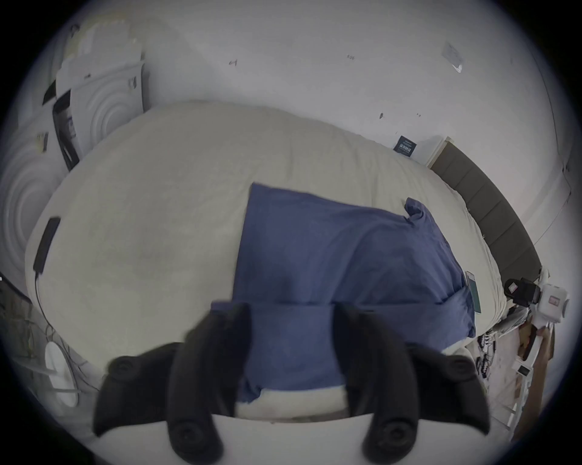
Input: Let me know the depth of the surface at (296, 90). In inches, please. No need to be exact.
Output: 31 in
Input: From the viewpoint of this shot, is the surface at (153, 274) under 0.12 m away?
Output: no
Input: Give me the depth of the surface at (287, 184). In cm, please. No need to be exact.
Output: 39 cm
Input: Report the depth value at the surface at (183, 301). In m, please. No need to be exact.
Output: 0.20 m
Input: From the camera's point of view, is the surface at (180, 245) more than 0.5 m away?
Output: no
